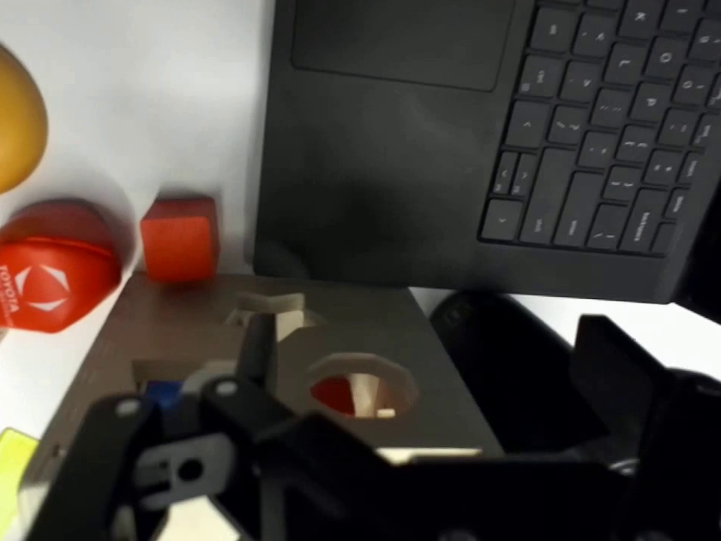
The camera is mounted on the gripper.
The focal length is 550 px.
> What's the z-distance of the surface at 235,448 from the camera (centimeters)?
10.6
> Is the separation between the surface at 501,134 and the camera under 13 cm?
No.
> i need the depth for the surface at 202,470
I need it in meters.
0.113
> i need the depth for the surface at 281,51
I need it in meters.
0.227
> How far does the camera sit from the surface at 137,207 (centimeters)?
24.9
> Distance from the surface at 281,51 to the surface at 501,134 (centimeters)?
10.6
